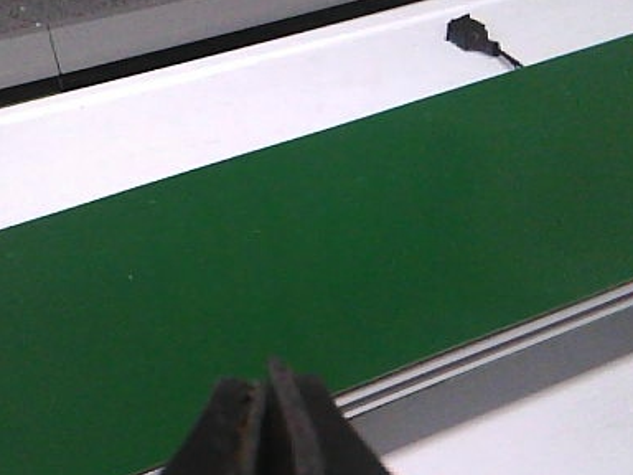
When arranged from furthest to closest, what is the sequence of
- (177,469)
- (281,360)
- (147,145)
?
(147,145) → (281,360) → (177,469)

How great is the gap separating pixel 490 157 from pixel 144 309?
192mm

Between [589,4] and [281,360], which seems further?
[589,4]

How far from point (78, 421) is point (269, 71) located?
0.329 metres

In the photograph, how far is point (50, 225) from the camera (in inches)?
15.18

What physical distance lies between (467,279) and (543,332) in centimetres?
3.9

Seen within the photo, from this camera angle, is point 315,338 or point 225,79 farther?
point 225,79

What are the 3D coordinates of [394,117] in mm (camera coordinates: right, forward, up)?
(42, 440, 64)

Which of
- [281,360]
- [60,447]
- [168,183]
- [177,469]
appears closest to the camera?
[177,469]

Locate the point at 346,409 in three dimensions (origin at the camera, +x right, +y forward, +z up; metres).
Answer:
(0.013, 0.337, -0.072)

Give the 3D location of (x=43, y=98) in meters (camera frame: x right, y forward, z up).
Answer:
(-0.191, 0.558, 0.098)

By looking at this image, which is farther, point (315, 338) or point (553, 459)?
point (553, 459)

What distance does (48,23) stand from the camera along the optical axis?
0.525m

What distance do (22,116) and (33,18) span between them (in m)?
0.067

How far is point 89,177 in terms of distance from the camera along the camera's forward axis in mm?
506

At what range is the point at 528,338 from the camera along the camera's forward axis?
1.185 feet

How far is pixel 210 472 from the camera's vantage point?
0.088 metres

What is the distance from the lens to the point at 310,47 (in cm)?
60.0

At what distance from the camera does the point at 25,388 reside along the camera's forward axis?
0.327m

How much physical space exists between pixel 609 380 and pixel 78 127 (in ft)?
1.178

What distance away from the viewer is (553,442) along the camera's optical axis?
390 mm

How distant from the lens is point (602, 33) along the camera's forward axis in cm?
61.2

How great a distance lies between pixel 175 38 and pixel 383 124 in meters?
0.214
